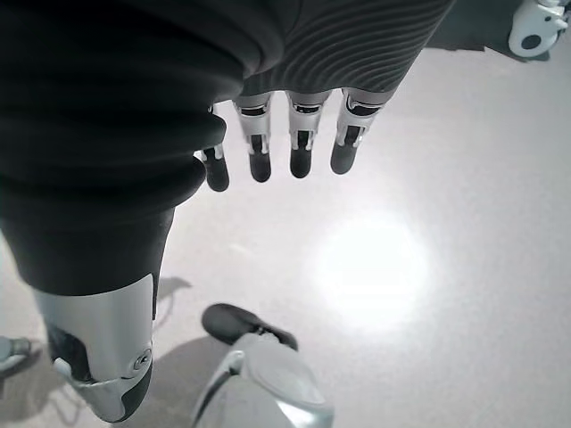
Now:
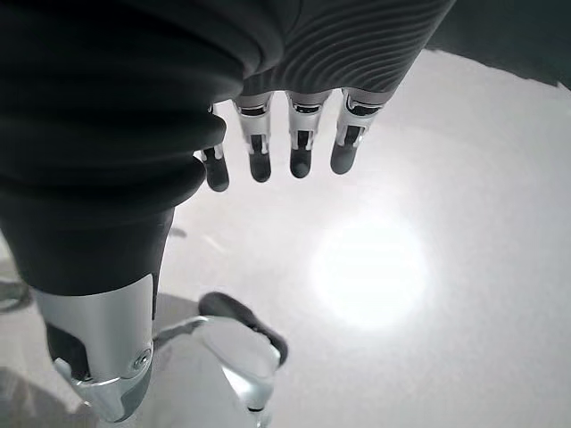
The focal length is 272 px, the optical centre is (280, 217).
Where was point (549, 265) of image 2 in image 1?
[520, 197]
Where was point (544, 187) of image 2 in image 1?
[494, 130]
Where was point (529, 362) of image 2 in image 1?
[530, 292]
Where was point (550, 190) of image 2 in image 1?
[499, 131]
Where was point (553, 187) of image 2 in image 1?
[502, 128]
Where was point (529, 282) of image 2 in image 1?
[507, 217]
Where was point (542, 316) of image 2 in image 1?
[528, 245]
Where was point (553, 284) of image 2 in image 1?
[530, 214]
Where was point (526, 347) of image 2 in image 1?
[523, 278]
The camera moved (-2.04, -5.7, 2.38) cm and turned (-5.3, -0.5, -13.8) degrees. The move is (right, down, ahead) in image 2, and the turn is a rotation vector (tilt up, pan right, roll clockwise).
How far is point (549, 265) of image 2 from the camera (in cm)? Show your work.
Same point in image 1: (520, 197)
Lens distortion: small
Without the rotation = (520, 197) rotated by (5.3, 0.5, 13.8) degrees = (525, 230)
Disparity in y = 230 - 265 = -35 px
Pixels from centre = 230 - 217 = 13 px
Depth = (focal length * move down - pixels from centre * move ahead) / disparity = (272 * (-5.7) - 13 * 2.38) / (-35) = (-1550.4 - 30.94) / (-35) = -1581.34 / (-35) = 45.2 cm
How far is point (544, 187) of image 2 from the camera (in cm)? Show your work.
Same point in image 1: (494, 130)
Lens distortion: small
Without the rotation = (494, 130) rotated by (5.3, 0.5, 13.8) degrees = (522, 157)
Disparity in y = 157 - 187 = -30 px
Pixels from centre = 157 - 217 = -60 px
Depth = (focal length * move down - pixels from centre * move ahead) / disparity = (272 * (-5.7) - (-60) * 2.38) / (-30) = (-1550.4 - (-142.8)) / (-30) = -1407.6 / (-30) = 46.9 cm
